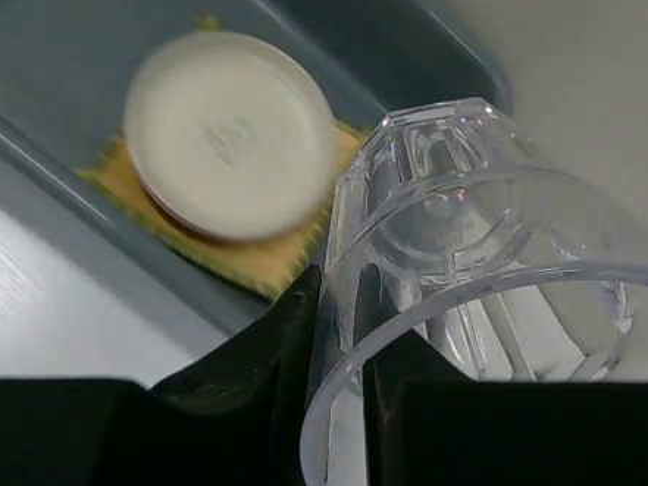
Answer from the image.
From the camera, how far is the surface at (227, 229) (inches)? About 20.6 inches from the camera.
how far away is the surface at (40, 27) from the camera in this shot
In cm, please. Close to 52.0 centimeters.
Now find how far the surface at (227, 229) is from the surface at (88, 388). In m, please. My estimate is 0.492 meters.
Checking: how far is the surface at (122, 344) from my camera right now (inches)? Approximately 19.8 inches.
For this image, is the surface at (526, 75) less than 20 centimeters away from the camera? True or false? False
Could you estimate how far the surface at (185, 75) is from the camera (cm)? Roughly 53.1 centimeters.
